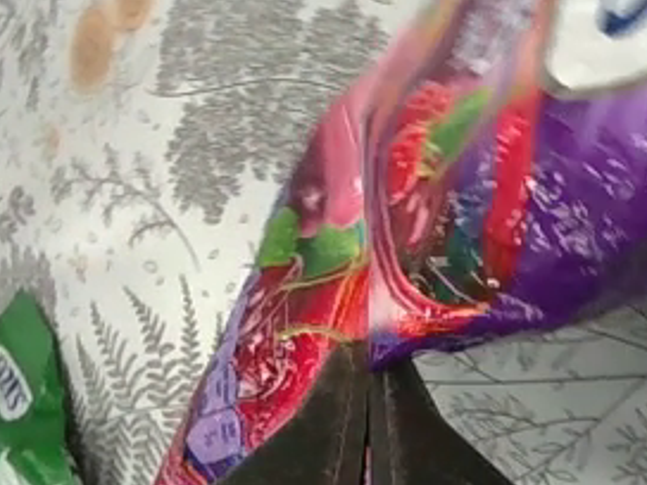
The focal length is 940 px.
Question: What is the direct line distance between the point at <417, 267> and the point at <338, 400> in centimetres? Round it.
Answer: 2 cm

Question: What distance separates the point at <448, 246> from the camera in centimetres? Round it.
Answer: 12 cm

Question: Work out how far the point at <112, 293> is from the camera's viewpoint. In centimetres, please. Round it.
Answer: 39 cm

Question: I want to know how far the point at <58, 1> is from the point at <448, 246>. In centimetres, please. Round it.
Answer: 36 cm

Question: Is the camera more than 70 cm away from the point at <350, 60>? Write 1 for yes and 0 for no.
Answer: 0

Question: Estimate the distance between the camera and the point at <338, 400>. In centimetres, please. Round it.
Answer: 11 cm

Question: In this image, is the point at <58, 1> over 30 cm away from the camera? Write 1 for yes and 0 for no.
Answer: 1

